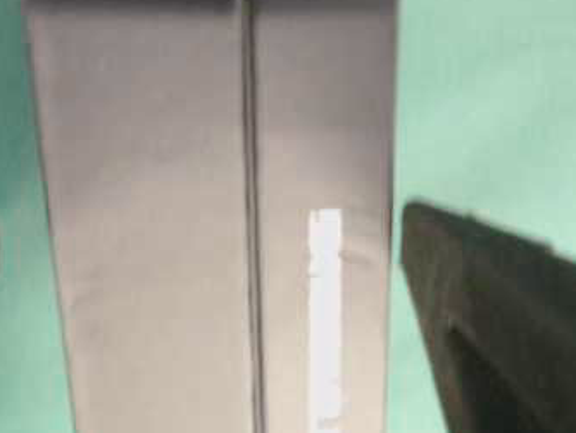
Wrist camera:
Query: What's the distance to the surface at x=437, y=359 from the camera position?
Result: 146 mm
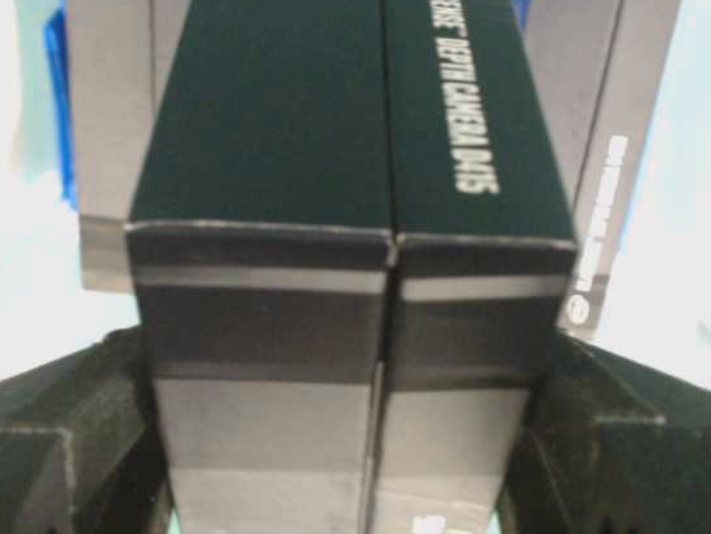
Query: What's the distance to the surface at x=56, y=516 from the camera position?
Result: 90 mm
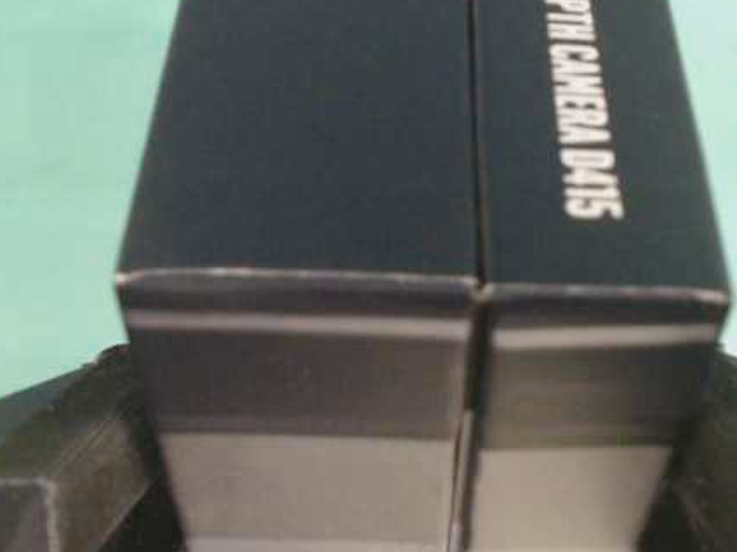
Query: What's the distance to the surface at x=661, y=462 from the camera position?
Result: 116 mm
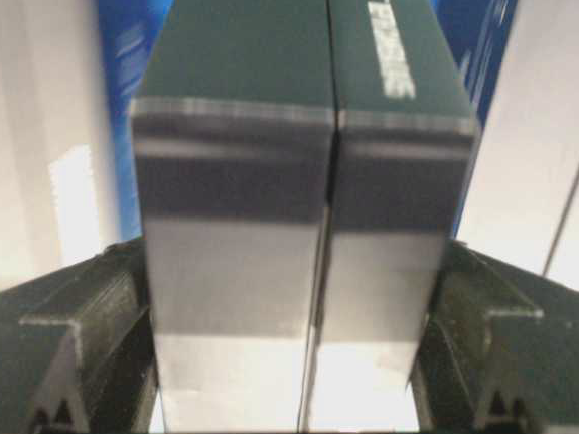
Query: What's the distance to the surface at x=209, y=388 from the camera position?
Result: 136 mm
